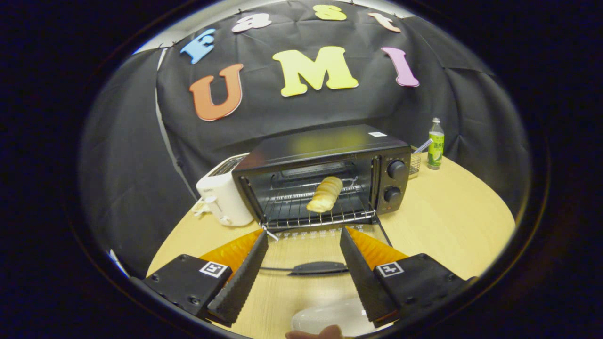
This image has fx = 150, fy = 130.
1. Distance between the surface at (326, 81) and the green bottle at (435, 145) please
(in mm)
527
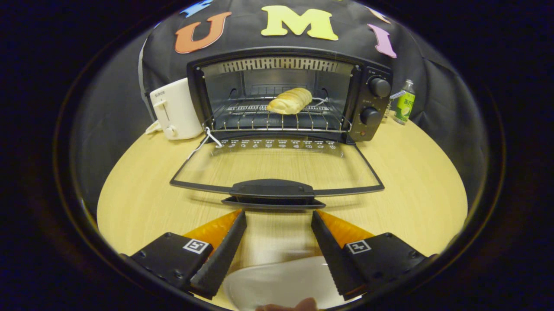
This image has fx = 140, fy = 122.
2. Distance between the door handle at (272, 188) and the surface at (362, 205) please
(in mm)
126
